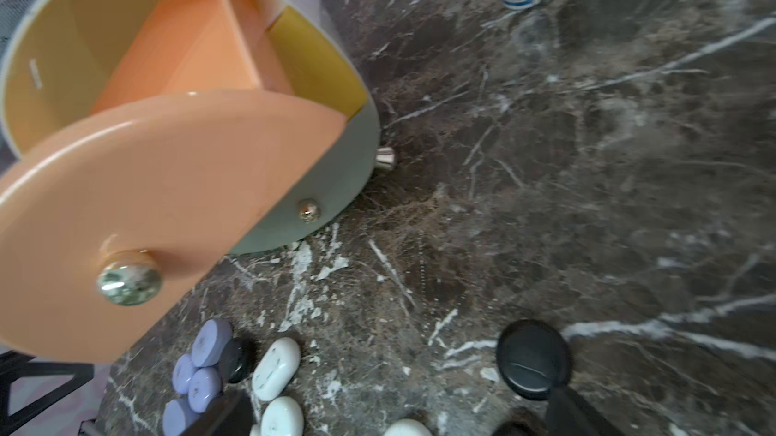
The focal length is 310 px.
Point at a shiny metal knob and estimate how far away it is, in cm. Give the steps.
Location: (129, 280)
Opposite edges: (129, 251), (129, 305)
Size in pixels = 305 - 251 = 54 px
True size: about 2.1 cm
Distance from the camera = focal length * true size / size in pixels = 310 * 2.1 / 54 = 12.1 cm
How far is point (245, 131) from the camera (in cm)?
12.4
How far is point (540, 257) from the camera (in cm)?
24.1
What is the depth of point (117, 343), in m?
0.17
